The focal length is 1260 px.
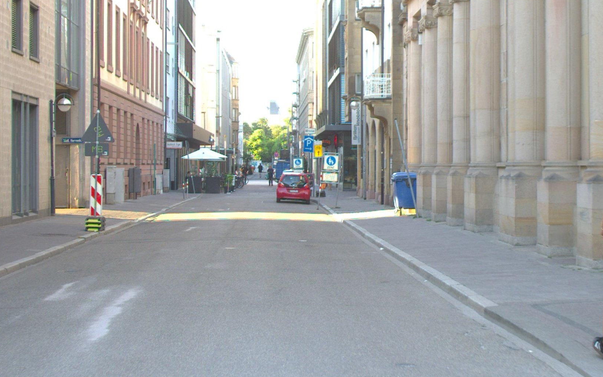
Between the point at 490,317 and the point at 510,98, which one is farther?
the point at 510,98

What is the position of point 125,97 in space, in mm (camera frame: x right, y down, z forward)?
(-7362, -3793, 52872)

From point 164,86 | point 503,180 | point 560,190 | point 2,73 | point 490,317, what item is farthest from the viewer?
point 164,86

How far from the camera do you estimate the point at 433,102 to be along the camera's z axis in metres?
41.3

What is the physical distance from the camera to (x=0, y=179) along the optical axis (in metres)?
30.4

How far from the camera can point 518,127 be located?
27.4 meters

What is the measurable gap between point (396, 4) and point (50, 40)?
19341mm

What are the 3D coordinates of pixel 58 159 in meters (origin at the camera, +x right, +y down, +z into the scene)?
(-7.20, -0.86, 37.54)

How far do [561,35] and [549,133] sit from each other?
3.04 meters

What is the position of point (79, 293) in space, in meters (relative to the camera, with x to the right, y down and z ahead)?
(-2.68, 1.25, 15.30)

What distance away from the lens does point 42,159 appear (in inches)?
1428

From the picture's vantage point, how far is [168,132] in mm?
74633

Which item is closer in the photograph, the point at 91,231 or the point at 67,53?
the point at 91,231

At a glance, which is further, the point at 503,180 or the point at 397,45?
the point at 397,45

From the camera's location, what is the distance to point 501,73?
27.9 m

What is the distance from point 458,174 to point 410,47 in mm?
14925

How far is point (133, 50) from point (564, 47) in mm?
37699

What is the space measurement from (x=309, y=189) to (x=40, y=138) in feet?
84.3

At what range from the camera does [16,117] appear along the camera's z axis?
3162cm

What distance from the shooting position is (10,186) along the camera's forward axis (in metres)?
31.0

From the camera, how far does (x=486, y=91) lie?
28.7 meters

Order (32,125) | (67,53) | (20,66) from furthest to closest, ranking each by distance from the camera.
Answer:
(67,53)
(32,125)
(20,66)

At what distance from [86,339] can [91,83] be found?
116 ft
